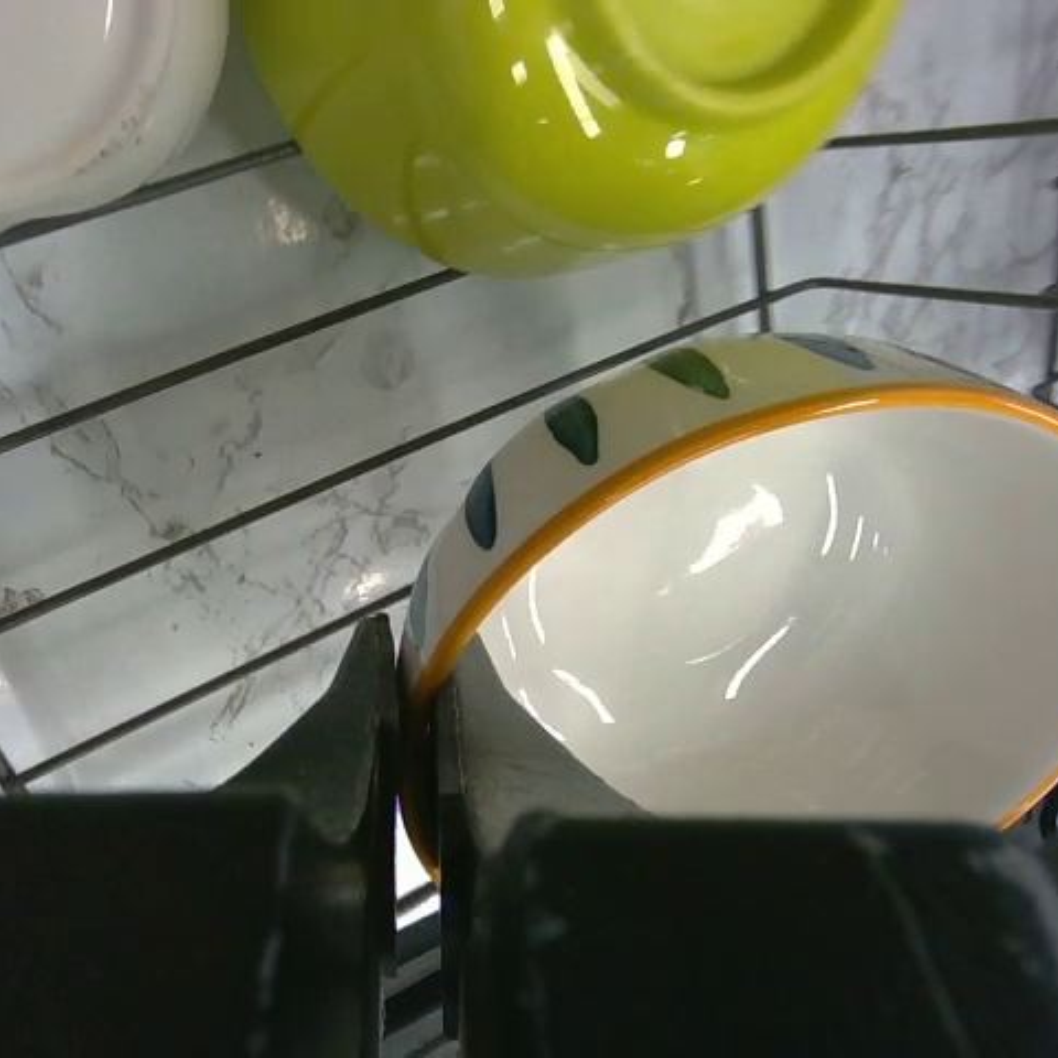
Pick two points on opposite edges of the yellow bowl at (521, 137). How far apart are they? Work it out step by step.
Real size ~ 8.0 cm
Edges: (298, 137), (825, 137)
Size in pixels = 825 - 298 = 527 px
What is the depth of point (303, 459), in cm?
19.1
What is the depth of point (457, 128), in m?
0.114
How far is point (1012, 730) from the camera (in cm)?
14.9
